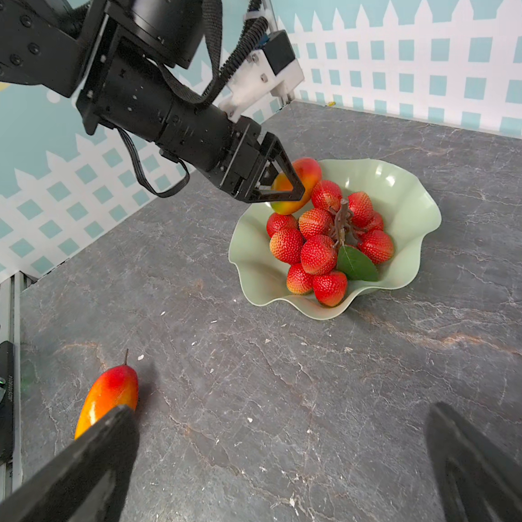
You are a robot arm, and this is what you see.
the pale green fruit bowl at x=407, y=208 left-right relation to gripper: right
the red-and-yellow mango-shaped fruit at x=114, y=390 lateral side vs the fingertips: left
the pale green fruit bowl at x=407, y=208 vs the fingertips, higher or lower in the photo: higher
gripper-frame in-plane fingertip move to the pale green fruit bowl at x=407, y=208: 14.5 cm to the right, then 2.5 cm down
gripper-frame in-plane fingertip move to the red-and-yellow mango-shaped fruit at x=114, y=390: 16.6 cm to the left, then 16.9 cm down
